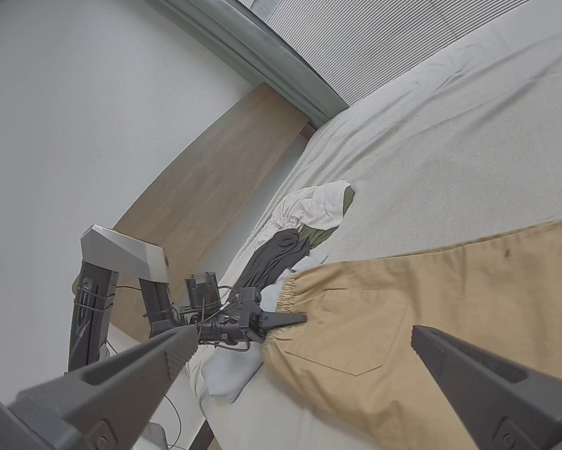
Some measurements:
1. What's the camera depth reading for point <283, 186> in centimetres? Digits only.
111.7
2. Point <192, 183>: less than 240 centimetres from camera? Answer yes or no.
yes
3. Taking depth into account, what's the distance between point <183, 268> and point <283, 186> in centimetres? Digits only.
58.8
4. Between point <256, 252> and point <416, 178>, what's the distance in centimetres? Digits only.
45.8
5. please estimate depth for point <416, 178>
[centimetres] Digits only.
38.3
